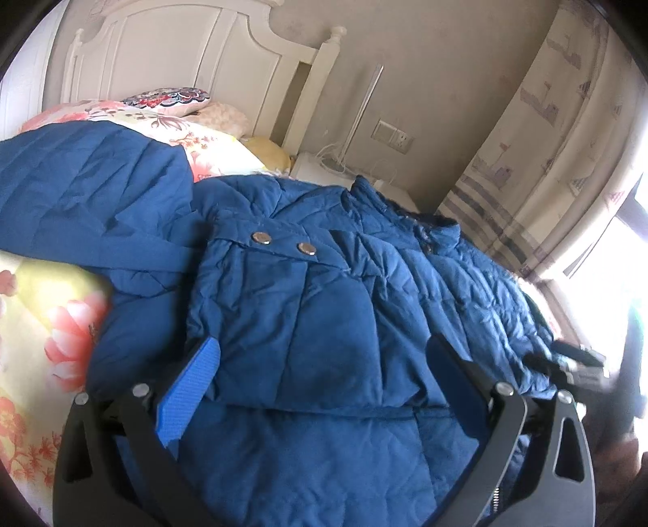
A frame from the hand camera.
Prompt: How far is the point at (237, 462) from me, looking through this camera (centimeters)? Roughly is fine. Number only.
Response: 8

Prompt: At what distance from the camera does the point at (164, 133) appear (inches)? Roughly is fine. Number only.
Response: 9

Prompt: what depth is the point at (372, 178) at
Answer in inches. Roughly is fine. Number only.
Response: 41

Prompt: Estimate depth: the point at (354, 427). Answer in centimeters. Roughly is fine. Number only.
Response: 12

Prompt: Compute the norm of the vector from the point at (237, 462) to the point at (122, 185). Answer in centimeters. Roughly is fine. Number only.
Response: 19

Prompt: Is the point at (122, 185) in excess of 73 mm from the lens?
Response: Yes.

